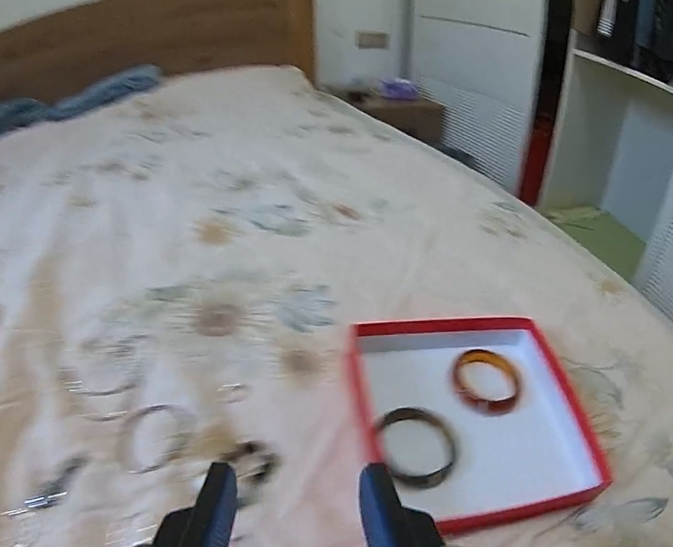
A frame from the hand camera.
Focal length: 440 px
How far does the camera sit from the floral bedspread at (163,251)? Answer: 58.6 cm
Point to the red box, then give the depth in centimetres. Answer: (572,408), 36.2 cm
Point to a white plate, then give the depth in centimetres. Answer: can't see any white plate
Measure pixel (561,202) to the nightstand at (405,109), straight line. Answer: 75.7 cm
